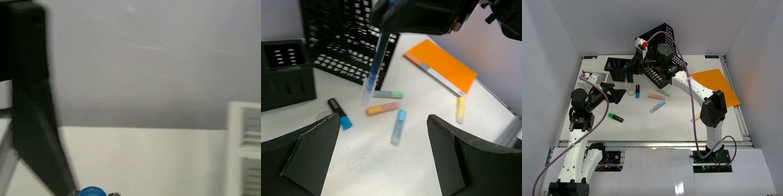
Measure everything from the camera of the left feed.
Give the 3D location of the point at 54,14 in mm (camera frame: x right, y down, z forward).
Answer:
(-116, -125, 610)

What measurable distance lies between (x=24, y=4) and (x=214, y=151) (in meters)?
0.477

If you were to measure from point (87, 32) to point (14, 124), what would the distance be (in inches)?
15.54

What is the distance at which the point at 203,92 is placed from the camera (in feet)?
2.216

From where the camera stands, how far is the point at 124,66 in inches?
25.97

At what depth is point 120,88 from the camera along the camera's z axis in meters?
0.689

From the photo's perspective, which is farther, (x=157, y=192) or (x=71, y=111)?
(x=71, y=111)

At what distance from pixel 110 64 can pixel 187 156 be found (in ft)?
0.647

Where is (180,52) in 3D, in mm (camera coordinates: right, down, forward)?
(78, -69, 632)

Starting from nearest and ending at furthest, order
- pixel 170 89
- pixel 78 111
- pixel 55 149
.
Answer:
pixel 55 149, pixel 170 89, pixel 78 111

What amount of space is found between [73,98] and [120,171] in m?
0.174

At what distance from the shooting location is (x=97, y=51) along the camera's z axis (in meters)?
0.645

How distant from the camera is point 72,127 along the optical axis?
2.334 feet

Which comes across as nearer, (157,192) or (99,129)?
(157,192)

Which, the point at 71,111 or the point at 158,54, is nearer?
the point at 158,54

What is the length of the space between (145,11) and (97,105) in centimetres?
20.3

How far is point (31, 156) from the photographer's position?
243 mm

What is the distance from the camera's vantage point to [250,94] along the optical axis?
66.9 centimetres

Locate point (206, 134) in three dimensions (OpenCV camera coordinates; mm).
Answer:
(130, 63, 674)

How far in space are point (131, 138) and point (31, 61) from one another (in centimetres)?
45.9

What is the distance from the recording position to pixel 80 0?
1.946 ft

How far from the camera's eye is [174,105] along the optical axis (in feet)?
2.292

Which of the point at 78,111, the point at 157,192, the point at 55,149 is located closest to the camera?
the point at 55,149
